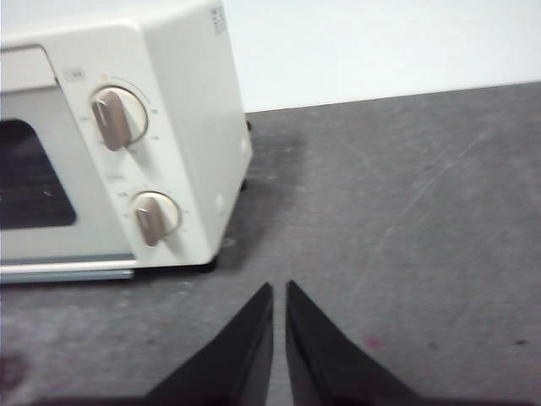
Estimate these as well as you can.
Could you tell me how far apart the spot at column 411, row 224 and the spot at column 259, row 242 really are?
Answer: around 14.1 centimeters
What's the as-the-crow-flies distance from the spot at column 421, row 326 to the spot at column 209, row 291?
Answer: around 16.2 centimeters
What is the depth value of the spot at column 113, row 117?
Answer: around 22.6 centimeters
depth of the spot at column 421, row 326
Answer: around 25.5 centimeters
